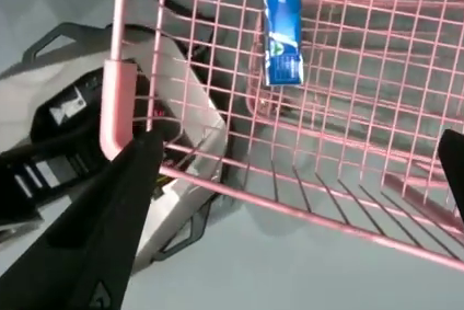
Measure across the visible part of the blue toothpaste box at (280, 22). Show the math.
True size ≈ 3.2 cm
Opposite edges: (266, 22), (300, 22)
Size in pixels = 300 - 266 = 34 px
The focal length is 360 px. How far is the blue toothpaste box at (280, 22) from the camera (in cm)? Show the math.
Distance = focal length * true size / size in pixels = 360 * 3.2 / 34 = 33.9 cm
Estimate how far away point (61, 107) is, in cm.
88.4
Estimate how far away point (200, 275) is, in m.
1.03
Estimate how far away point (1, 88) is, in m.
0.77
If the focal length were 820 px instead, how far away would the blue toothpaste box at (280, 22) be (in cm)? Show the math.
Distance = focal length * true size / size in pixels = 820 * 3.2 / 34 = 77.2 cm
